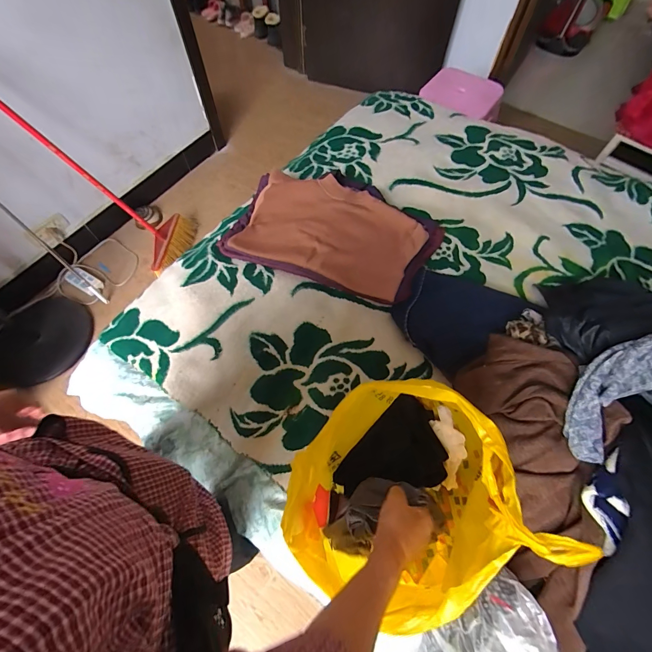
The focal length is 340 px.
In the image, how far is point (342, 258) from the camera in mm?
861

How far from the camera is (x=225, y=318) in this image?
833mm

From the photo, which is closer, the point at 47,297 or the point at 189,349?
the point at 189,349

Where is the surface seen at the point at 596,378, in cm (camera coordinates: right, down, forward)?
(43.8, 8.6, 55.3)

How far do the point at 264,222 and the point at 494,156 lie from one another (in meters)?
0.788

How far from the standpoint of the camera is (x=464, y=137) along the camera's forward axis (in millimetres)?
1187

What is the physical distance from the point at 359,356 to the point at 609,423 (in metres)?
0.469

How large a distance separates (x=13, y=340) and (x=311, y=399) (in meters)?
1.390

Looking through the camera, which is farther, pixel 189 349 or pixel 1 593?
pixel 189 349

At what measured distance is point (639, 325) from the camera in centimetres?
57.4

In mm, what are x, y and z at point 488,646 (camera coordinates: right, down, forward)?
(240, 474, 506)

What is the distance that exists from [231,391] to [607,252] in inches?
41.50

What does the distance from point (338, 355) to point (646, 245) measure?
943mm

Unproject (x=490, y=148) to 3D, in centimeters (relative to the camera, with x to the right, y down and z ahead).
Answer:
(55.0, -59.5, 114.4)

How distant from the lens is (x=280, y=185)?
3.269 feet

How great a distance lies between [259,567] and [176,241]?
1359mm

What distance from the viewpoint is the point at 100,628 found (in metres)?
0.175

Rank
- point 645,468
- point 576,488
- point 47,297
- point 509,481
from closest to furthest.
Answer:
point 509,481
point 645,468
point 576,488
point 47,297

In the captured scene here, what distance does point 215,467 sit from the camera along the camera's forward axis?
2.432 ft

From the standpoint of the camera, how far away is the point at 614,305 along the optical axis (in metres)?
0.648

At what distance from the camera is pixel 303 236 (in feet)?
2.996

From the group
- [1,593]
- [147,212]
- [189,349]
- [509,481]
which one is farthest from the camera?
[147,212]

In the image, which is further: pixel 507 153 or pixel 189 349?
pixel 507 153
